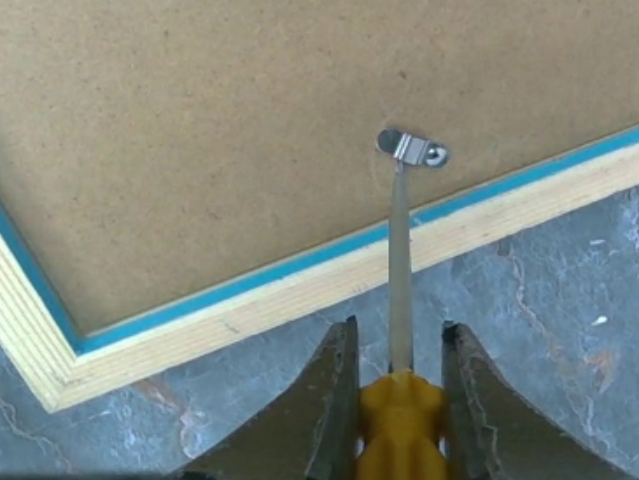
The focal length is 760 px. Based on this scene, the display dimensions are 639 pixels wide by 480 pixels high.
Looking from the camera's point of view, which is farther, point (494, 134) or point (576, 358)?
point (576, 358)

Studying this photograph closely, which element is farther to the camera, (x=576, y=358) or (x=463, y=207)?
(x=576, y=358)

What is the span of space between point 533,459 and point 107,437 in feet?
0.66

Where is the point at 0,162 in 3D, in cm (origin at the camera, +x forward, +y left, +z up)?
(20.2, 7.9, 2.0)

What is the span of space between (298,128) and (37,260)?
0.259 ft

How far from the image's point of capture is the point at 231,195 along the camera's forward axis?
217mm

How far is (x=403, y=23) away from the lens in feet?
0.67

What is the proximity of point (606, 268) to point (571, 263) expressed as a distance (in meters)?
0.01

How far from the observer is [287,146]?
0.21m

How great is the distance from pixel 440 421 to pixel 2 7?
144 mm

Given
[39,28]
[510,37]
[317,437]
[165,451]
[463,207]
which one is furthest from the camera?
[165,451]

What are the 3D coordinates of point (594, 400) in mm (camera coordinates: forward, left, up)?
(286, -109, -63)

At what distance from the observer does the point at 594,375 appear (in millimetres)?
281

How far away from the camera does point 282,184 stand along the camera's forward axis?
0.22 metres

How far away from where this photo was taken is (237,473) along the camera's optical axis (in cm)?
7.7

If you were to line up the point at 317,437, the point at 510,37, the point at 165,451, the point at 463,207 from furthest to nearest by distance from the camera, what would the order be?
the point at 165,451
the point at 463,207
the point at 510,37
the point at 317,437

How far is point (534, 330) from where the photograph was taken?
26.6 centimetres

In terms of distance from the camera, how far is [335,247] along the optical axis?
0.738 feet

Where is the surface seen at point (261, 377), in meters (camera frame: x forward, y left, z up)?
(0.254, 0.018, -0.046)

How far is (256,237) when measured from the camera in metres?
0.22

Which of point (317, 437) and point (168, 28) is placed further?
point (168, 28)

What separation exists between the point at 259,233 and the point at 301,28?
0.06 metres

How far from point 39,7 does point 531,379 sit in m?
0.20
